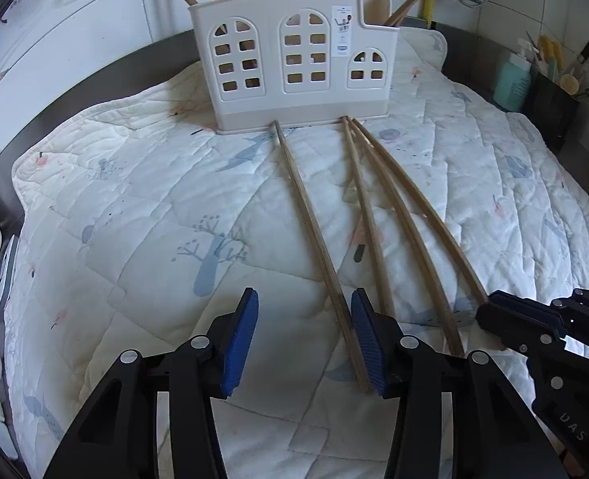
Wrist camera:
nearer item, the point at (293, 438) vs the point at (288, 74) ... The point at (293, 438)
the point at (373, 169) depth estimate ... 18.7 centimetres
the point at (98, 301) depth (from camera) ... 13.6 centimetres
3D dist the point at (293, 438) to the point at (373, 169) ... 19.1 centimetres
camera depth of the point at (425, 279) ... 13.2 centimetres
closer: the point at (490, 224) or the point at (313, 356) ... The point at (313, 356)
